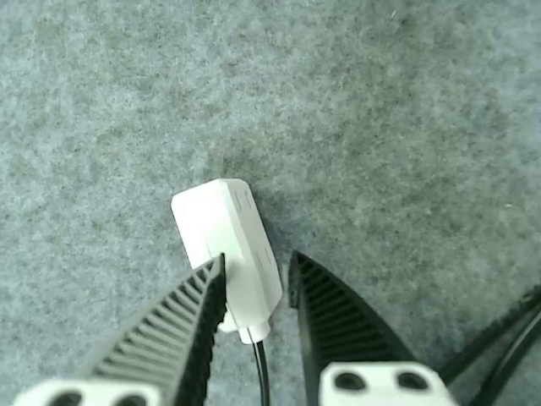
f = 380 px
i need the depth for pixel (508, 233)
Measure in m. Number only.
0.143
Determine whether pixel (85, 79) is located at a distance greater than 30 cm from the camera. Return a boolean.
false
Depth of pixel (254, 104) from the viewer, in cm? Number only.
15.2
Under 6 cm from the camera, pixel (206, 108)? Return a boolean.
false
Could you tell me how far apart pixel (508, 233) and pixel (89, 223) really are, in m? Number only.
0.162
